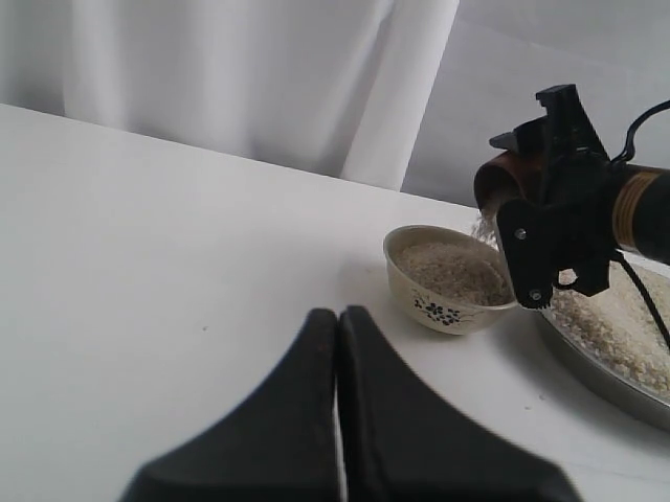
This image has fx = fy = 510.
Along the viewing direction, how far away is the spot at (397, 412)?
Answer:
Around 73 millimetres
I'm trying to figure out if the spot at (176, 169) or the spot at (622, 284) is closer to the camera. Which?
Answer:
The spot at (622, 284)
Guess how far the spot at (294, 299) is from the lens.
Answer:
Around 441 millimetres
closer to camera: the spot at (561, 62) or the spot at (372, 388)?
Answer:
The spot at (372, 388)
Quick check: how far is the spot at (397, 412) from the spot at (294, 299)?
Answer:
Around 373 millimetres
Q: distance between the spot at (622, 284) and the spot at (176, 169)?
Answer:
Around 501 millimetres
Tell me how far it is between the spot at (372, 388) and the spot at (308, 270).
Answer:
Around 406 millimetres
